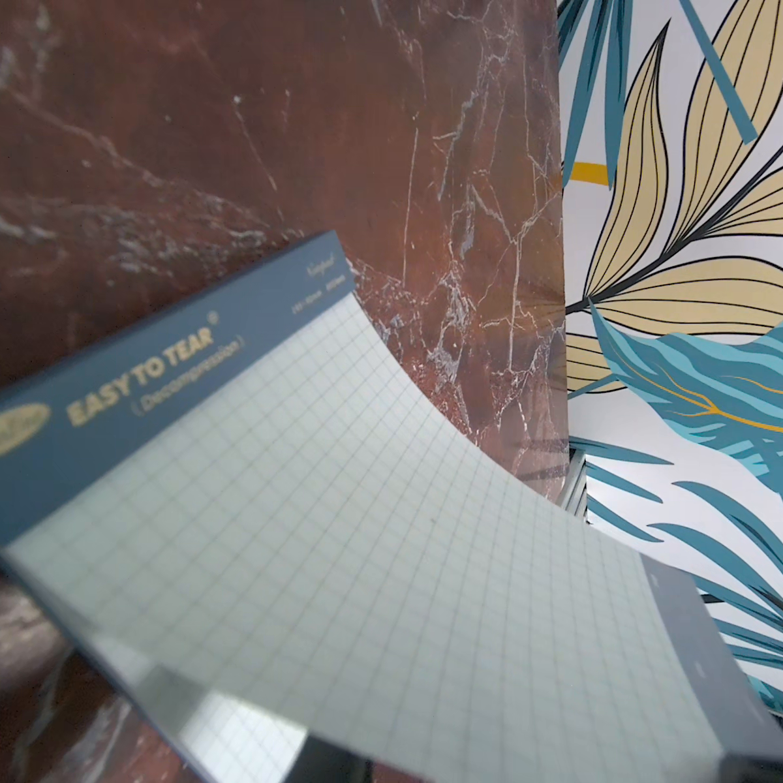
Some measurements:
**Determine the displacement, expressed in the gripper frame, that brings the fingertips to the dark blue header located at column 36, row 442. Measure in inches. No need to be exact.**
left by 2 inches, up by 2 inches, back by 0 inches

